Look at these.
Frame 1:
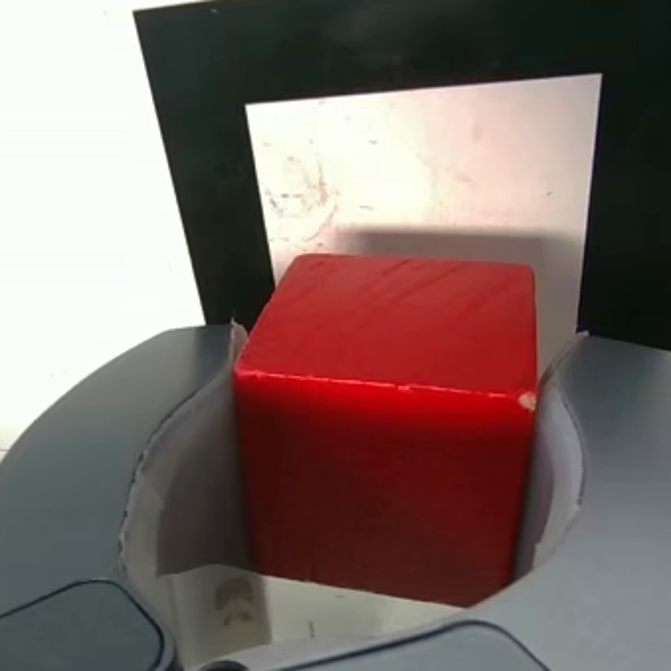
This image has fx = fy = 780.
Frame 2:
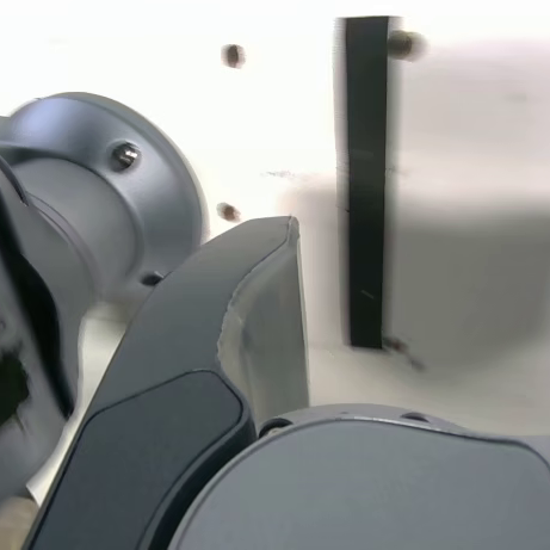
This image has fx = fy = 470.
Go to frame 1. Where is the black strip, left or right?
Right.
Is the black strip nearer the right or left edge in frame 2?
Right.
